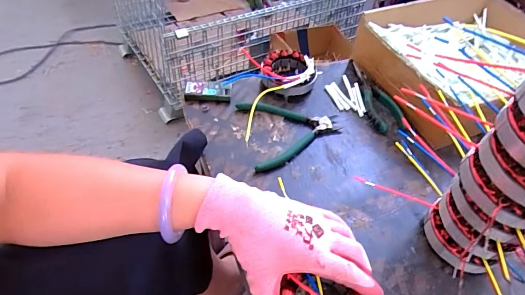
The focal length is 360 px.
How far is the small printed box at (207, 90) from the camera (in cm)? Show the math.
Edge pixels: (184, 90), (231, 92)
Real size across the line of sight ~ 6.9 cm
Size in the image = sqrt((231 - 184)**2 + (92 - 90)**2) = 47 px
Distance from the camera = focal length * real size / size in the image = 360 * 6.9 / 47 = 52.9 cm
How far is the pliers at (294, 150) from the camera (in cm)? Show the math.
Edge pixels: (235, 105), (341, 128)
Real size across the line of sight ~ 15.2 cm
Size in the image = sqrt((341 - 235)**2 + (128 - 105)**2) = 108 px
Distance from the camera = focal length * real size / size in the image = 360 * 15.2 / 108 = 50.7 cm
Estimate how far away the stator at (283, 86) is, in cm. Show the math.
Edge pixels: (246, 50), (246, 145)
Real size across the line of sight ~ 14.5 cm
Size in the image = 145 - 50 = 95 px
Distance from the camera = focal length * real size / size in the image = 360 * 14.5 / 95 = 54.9 cm
